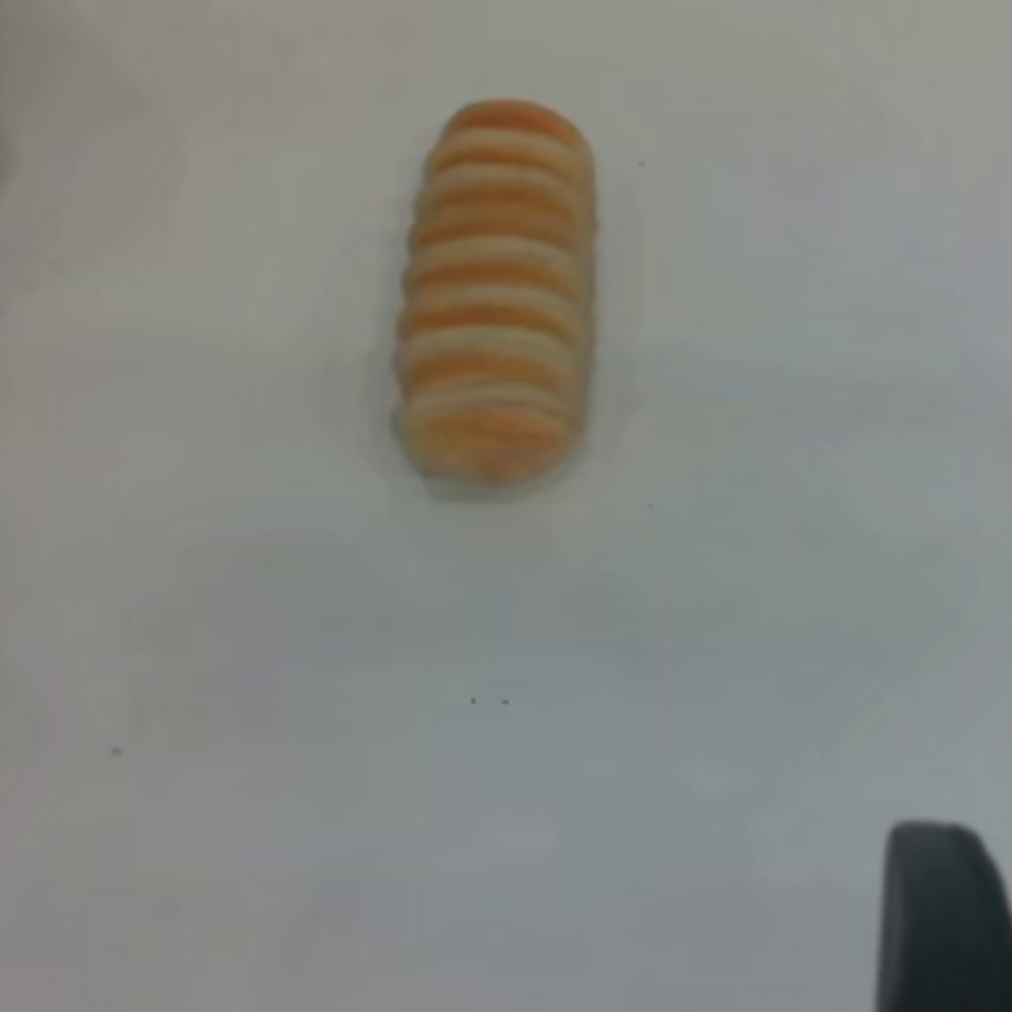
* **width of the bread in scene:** 2.6in
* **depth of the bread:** 18.1in
